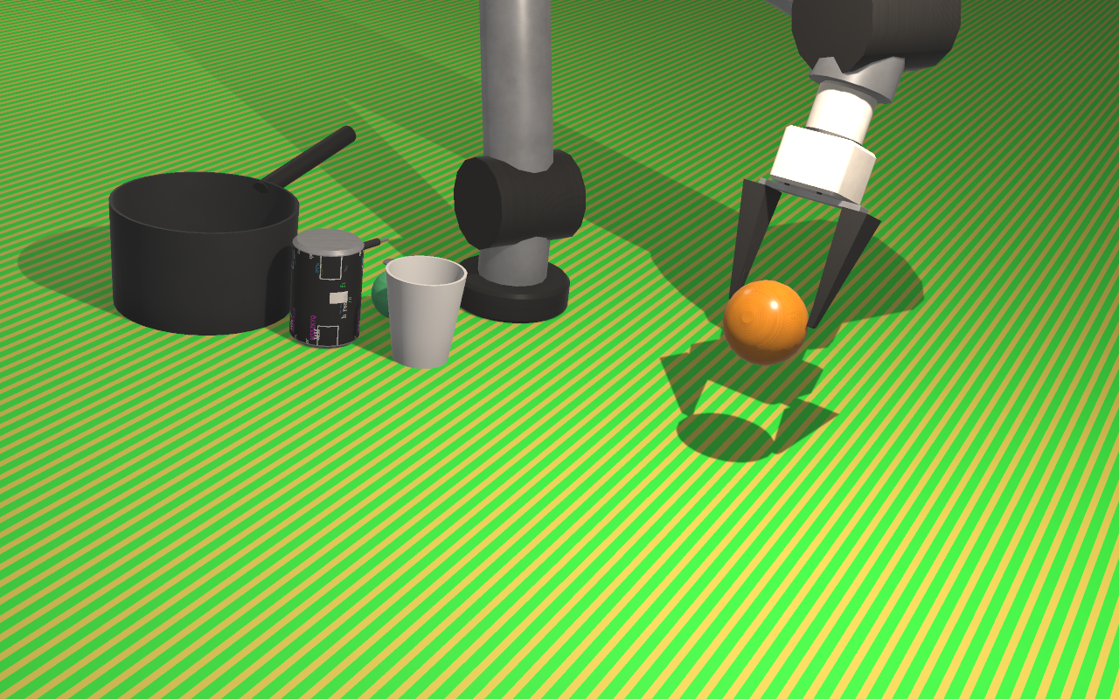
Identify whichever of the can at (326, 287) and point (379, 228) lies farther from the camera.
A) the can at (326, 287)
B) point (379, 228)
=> B
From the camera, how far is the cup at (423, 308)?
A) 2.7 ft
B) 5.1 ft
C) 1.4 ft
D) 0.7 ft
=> B
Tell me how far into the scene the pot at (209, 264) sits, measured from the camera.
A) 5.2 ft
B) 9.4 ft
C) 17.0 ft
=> A
